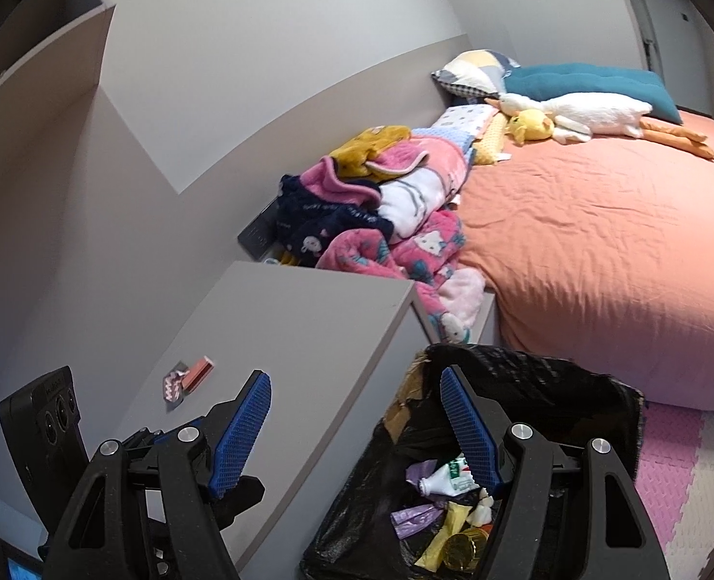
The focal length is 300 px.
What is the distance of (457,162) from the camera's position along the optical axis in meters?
0.852

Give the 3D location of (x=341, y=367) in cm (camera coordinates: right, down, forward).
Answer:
(-1.8, 8.9, 33.2)

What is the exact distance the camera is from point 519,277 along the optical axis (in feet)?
2.113

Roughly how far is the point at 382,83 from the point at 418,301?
1061 mm

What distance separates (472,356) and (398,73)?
1.281m

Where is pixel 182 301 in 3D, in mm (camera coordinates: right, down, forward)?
(-403, 24, 604)

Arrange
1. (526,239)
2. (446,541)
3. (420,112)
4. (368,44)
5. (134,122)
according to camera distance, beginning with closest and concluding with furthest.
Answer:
(446,541)
(134,122)
(526,239)
(368,44)
(420,112)

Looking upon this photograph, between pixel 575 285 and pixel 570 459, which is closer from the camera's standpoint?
pixel 570 459

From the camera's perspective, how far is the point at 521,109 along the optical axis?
1.026 m

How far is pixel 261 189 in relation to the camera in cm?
71.9

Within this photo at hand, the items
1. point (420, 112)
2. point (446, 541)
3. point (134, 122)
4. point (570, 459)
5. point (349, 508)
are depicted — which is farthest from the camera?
point (420, 112)

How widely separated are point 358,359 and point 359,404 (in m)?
0.052

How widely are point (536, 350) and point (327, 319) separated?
61.8cm

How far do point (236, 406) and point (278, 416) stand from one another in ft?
0.862

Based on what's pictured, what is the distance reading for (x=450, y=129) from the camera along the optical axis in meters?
1.085

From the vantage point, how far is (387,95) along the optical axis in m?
1.033

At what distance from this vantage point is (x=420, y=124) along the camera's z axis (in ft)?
4.072

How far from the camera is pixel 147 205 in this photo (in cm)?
50.5

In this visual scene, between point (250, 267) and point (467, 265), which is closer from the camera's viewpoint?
point (250, 267)

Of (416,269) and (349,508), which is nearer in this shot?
(349,508)

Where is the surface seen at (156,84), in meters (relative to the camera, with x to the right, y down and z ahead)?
(-0.459, -0.477, 0.438)

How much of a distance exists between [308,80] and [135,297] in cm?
78.3

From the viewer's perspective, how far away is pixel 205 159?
1.924ft
